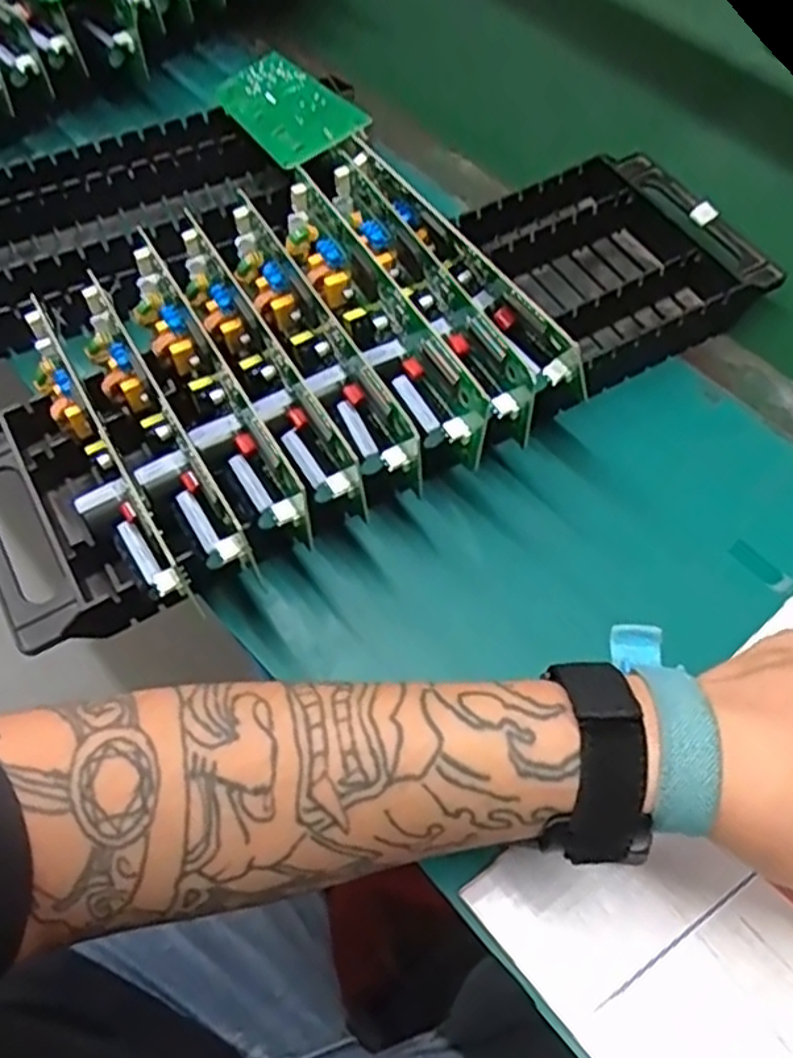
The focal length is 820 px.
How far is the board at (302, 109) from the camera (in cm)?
52.7
